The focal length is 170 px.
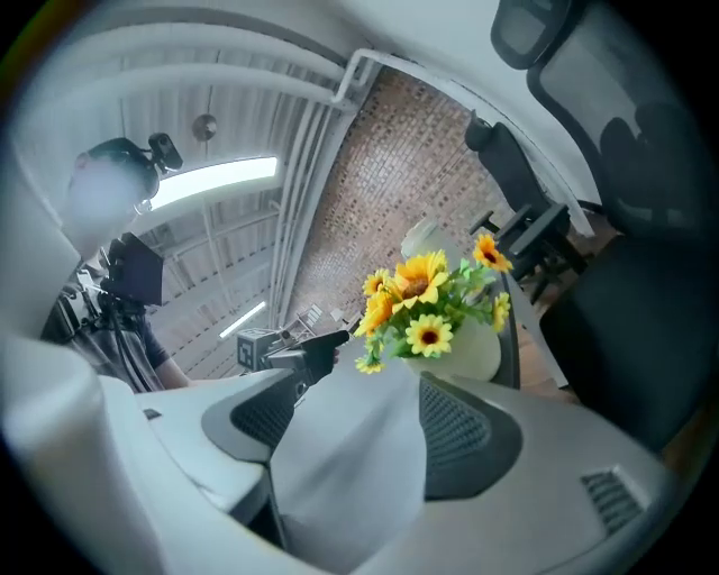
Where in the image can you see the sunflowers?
(433, 302)

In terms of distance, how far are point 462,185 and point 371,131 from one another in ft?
3.509

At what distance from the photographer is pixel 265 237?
281.1 centimetres

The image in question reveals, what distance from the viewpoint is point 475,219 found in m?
1.338

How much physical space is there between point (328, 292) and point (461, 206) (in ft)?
8.692

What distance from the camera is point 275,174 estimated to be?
5.649ft

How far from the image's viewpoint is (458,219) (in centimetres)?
143.0

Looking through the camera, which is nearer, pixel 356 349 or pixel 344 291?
pixel 356 349

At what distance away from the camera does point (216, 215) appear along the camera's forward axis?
5.437 ft

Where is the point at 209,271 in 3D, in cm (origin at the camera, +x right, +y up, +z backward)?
(-233.3, 22.4, -217.2)

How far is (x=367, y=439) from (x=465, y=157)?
1863mm

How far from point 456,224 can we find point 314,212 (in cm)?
194.9

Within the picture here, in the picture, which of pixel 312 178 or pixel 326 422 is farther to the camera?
pixel 312 178

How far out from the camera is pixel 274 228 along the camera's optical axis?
2814 mm

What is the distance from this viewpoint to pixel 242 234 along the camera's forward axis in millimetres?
2271

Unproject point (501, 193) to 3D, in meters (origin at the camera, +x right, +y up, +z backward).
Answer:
(1.235, 0.788, -1.088)

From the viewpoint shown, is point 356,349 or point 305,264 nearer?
point 356,349

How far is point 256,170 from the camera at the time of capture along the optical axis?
1167 mm
